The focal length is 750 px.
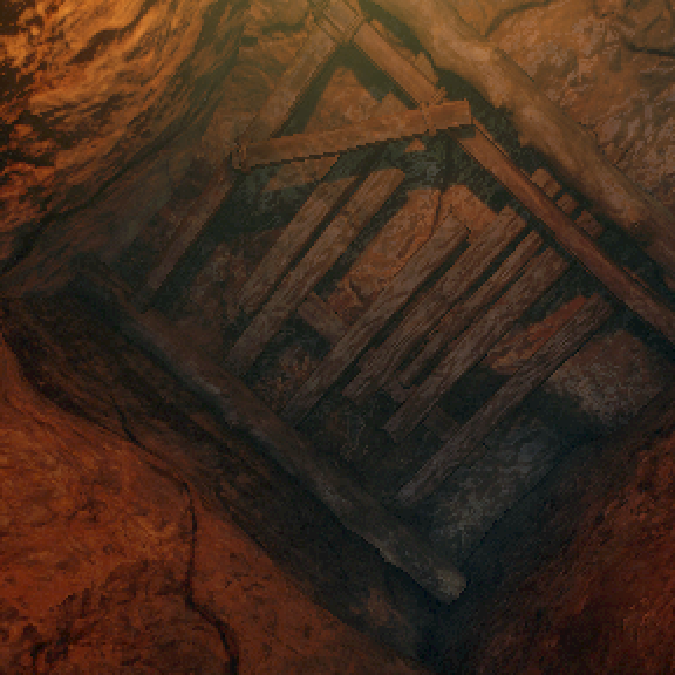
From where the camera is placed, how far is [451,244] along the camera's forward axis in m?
6.45

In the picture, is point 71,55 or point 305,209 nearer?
point 71,55

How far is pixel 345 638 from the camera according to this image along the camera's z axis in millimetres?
4973

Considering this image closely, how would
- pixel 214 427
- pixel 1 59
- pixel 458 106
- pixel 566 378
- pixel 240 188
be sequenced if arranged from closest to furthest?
pixel 1 59 → pixel 458 106 → pixel 566 378 → pixel 214 427 → pixel 240 188

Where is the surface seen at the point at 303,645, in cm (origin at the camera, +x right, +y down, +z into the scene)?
(-23, 208, 480)

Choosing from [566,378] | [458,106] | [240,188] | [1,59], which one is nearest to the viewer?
[1,59]

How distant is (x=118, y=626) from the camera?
405 cm

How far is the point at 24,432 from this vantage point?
453 centimetres

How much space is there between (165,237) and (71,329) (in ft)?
4.80

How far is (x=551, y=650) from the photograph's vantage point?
4.33m

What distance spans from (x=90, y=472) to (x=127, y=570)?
0.72 m

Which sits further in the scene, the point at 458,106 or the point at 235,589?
the point at 458,106

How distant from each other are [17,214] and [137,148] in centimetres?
117

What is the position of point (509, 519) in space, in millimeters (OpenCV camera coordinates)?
(1712, 1821, 7214)

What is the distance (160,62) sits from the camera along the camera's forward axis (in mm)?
5516

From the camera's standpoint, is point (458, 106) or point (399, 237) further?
point (399, 237)

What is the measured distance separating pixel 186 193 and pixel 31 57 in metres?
3.23

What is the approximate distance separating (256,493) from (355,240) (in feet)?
7.98

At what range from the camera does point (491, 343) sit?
6.54 metres

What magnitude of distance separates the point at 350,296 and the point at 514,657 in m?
3.54

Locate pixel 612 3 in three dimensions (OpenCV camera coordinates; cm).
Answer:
(217, -256, 634)

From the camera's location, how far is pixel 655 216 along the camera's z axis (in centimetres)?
584

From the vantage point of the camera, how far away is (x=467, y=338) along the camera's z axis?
259 inches
